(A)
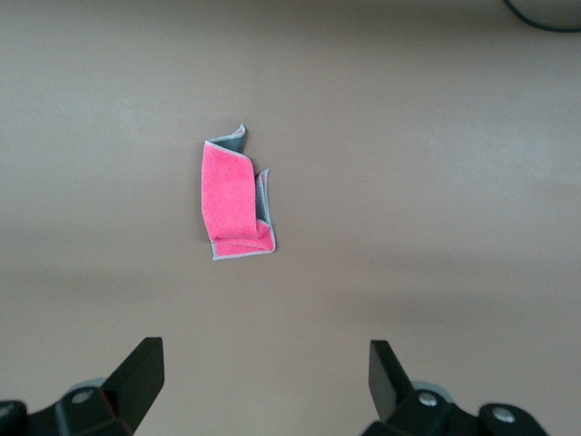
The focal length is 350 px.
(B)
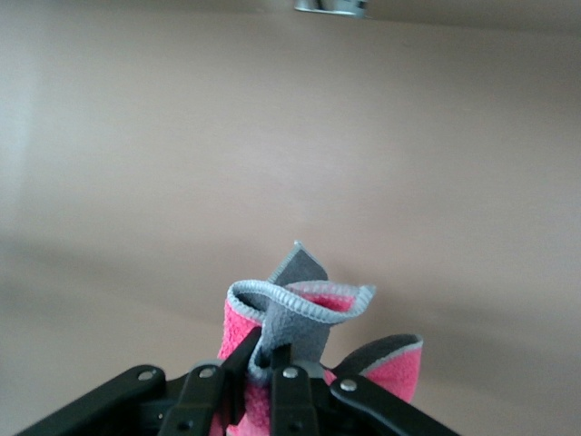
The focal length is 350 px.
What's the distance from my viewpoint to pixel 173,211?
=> 48.3 centimeters.
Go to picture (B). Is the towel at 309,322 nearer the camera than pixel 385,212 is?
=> Yes.
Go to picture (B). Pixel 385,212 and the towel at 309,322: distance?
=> 30.3 centimeters.
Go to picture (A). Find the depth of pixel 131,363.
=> 12.6 centimeters.
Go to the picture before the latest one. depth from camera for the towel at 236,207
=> 53.7 centimeters.
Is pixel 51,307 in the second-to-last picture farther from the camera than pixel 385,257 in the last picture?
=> Yes.
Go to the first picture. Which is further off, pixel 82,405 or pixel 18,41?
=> Pixel 18,41.
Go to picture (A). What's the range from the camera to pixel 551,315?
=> 59.1 centimeters.
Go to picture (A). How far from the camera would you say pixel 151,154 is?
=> 55.7 centimeters.
